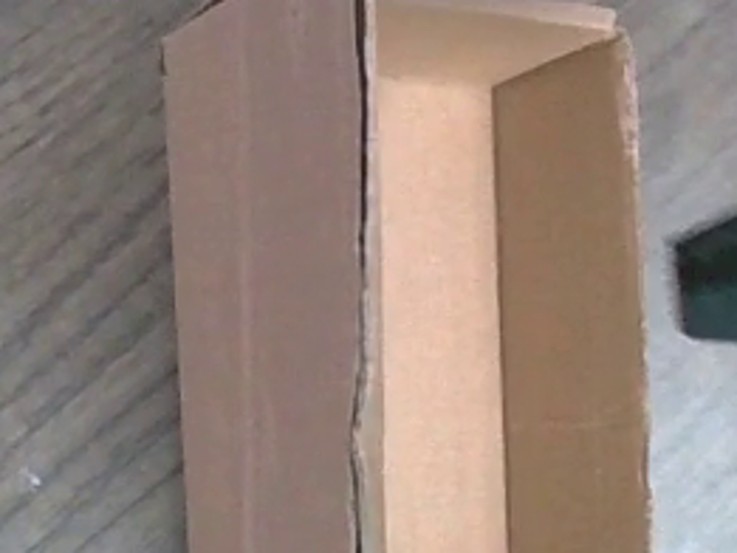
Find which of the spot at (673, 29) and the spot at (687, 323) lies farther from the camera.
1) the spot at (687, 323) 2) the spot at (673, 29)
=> 2
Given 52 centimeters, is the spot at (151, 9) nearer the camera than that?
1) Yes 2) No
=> 1
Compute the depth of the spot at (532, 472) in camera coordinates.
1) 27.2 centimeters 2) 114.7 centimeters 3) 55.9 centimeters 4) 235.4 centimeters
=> 1
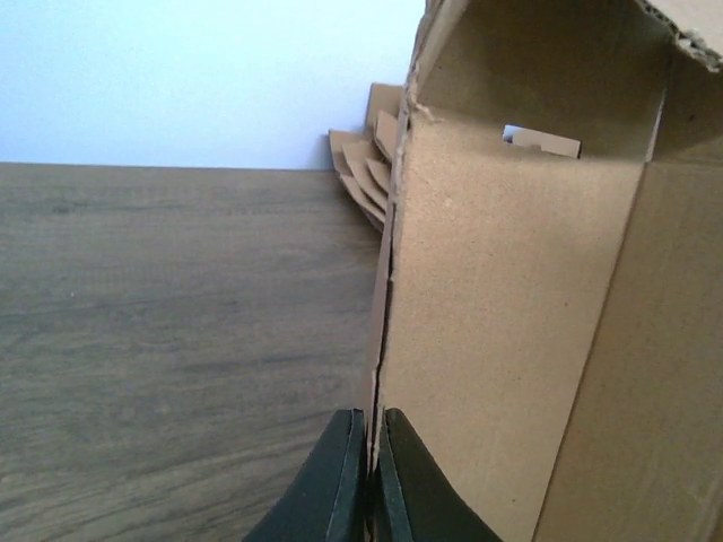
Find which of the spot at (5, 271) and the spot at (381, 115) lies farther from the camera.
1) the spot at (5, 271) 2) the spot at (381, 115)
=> 2
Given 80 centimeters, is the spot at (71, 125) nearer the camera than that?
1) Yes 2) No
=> 1
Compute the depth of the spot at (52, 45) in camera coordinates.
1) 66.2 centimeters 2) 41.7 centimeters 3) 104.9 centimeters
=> 2
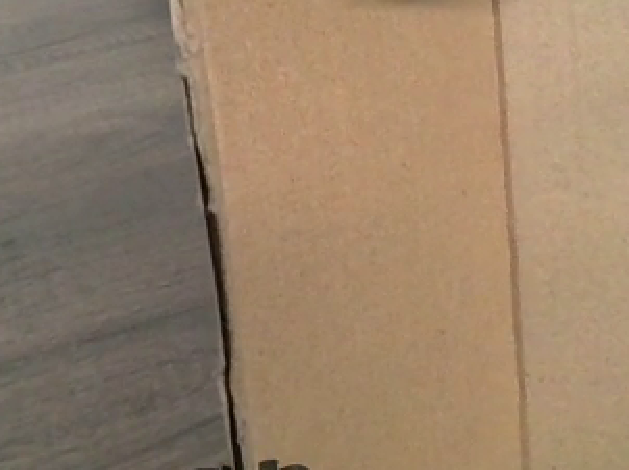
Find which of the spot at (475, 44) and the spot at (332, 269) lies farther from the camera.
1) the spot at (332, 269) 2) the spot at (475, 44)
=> 2
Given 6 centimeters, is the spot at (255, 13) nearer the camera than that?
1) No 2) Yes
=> 1
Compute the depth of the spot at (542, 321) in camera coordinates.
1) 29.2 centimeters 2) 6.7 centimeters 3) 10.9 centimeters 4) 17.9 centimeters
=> 4
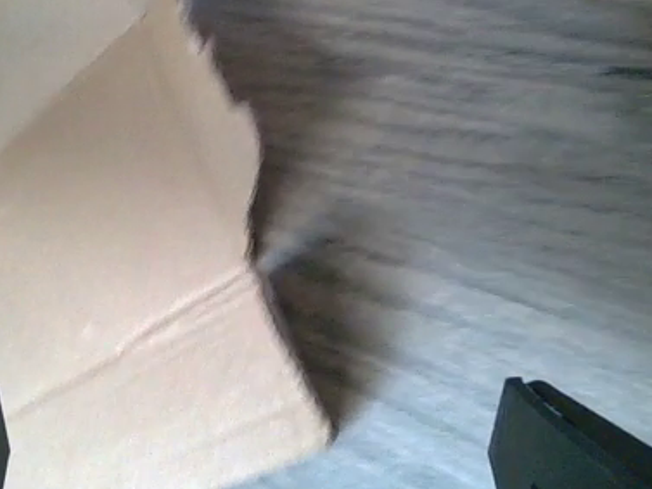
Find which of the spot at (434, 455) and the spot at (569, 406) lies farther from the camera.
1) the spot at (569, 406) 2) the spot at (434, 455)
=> 2
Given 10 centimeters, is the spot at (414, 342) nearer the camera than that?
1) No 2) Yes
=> 1
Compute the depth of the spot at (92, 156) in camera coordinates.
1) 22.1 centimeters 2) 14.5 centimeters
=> 1
